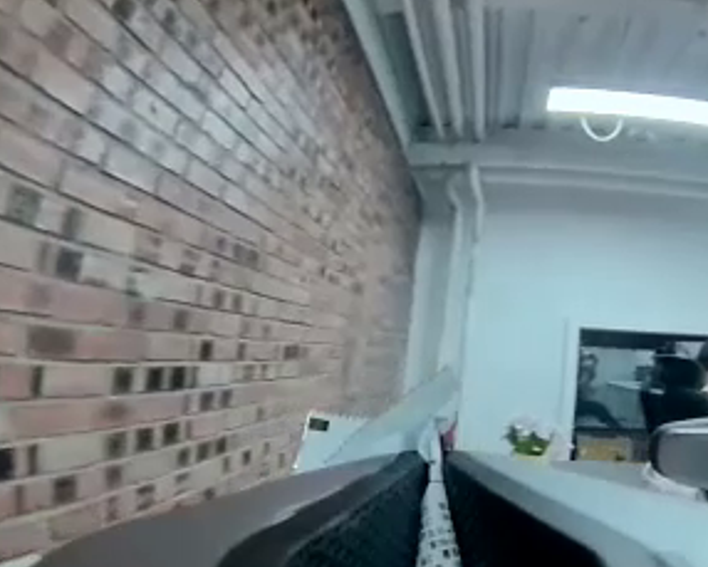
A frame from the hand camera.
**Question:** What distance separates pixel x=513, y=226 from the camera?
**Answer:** about 283.5 centimetres

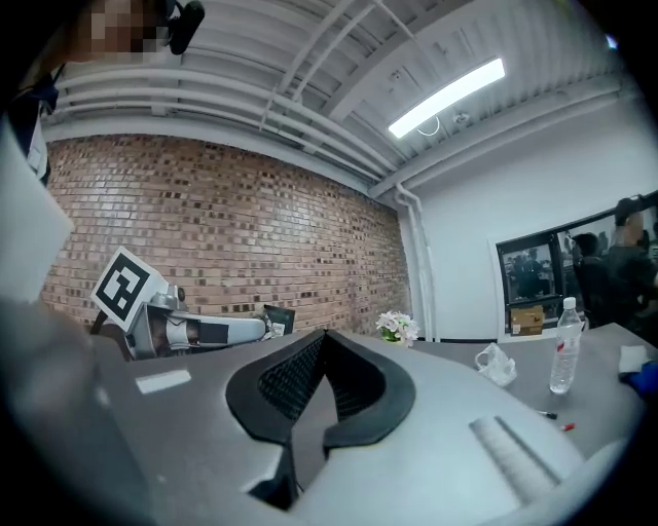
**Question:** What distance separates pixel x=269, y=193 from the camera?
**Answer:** about 126.6 centimetres

